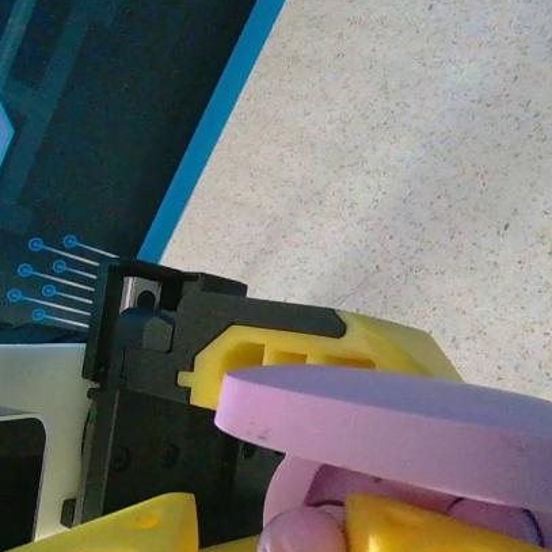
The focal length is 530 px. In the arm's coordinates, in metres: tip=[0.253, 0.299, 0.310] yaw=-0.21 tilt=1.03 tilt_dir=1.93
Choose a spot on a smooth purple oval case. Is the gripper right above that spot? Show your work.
Smooth purple oval case: at (487, 445)
Where the gripper would land: (270, 520)
Gap right in the image: about 0.043 m
Gap up in the image: about 0.008 m
Image right, in the arm's axes = (cos(yaw), sin(yaw)) = (cos(-0.21), sin(-0.21)) = (0.978, -0.208)
Image up, in the arm's axes = (-sin(yaw), cos(yaw)) = (0.208, 0.978)
Move = gap right * image right + gap up * image up = 0.043 * (0.978, -0.208) + 0.008 * (0.208, 0.978) = (0.044, -0.001) m
New position = tip + move = (0.253, 0.299) + (0.044, -0.001) = (0.297, 0.298) m
Distance to move = sqrt(0.044^2 + (-0.001)^2) = 0.044 m
Lined up (within 0.02 m)? 0.044 >= 0.02, so no
